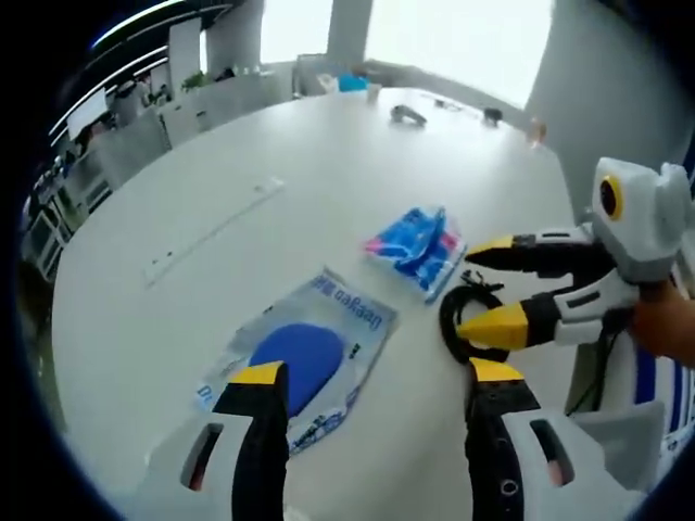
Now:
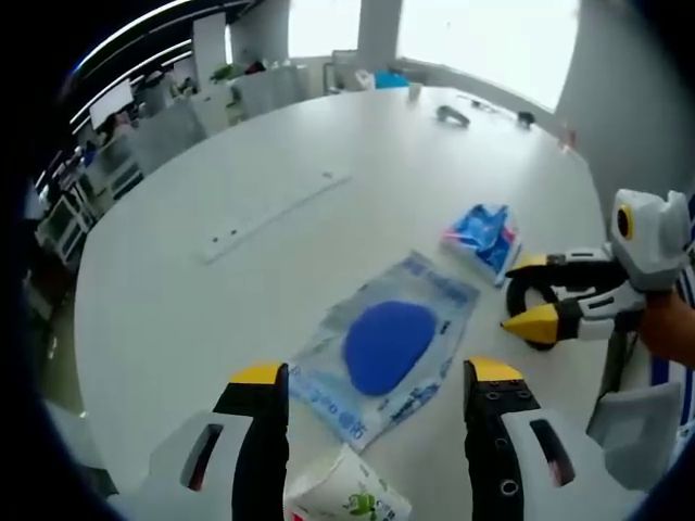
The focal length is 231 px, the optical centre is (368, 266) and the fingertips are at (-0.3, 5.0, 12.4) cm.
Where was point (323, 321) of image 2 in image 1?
[230, 344]
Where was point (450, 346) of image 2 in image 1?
[359, 373]
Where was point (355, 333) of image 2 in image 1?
[260, 357]
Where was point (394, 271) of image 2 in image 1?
[303, 291]
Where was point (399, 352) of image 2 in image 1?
[303, 377]
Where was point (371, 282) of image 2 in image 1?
[279, 303]
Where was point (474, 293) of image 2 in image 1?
[390, 313]
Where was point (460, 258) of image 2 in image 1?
[384, 272]
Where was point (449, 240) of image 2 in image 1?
[369, 252]
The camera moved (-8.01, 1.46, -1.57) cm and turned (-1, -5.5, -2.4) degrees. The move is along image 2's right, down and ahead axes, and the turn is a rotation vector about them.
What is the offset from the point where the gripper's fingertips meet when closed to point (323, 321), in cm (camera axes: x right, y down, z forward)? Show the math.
In image 1: (230, 344)
Lens distortion: too large to triangulate
Estimated depth: about 22.7 cm
Right of the camera: about -4.7 cm
Down from the camera: about 5.6 cm
Offset = (right, down, depth) - fingertips = (-4.7, 5.6, 22.7) - (-0.3, 5.0, 12.4) = (-4.4, 0.6, 10.3) cm
Between the fingers? no
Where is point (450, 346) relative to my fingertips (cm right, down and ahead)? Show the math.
In image 1: (359, 373)
Lens distortion: too large to triangulate
Estimated depth: about 22.6 cm
Right of the camera: about 8.7 cm
Down from the camera: about 8.5 cm
Offset = (right, down, depth) - fingertips = (8.7, 8.5, 22.6) - (-0.3, 5.0, 12.4) = (9.0, 3.5, 10.2) cm
Between the fingers? no
